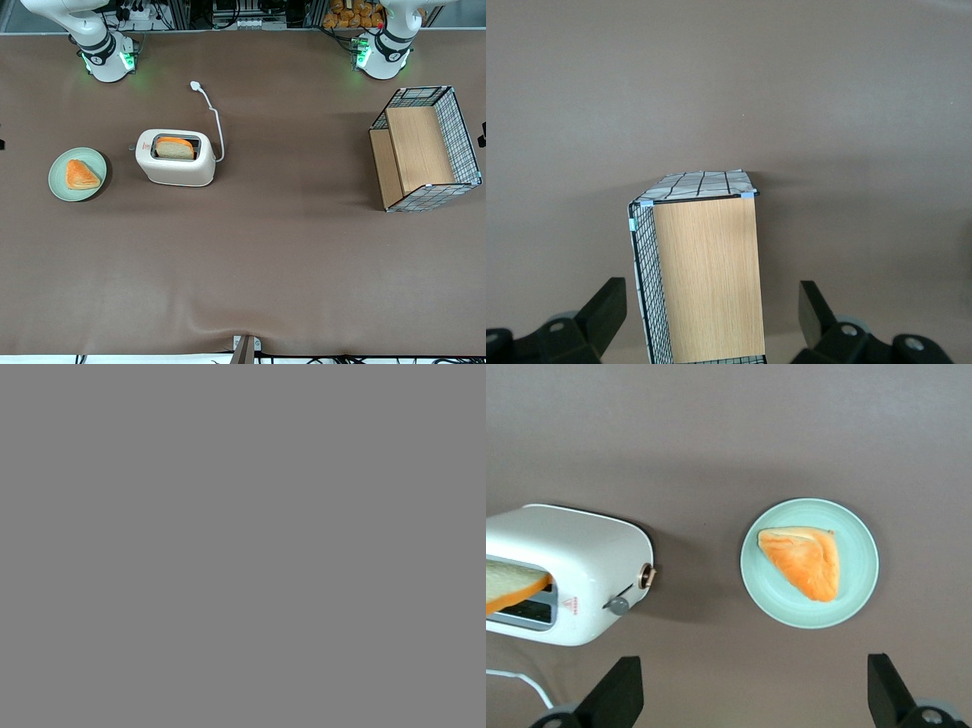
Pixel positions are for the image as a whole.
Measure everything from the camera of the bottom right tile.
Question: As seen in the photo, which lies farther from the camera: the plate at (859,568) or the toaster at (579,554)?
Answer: plate

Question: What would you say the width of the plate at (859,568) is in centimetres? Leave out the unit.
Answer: 20.2

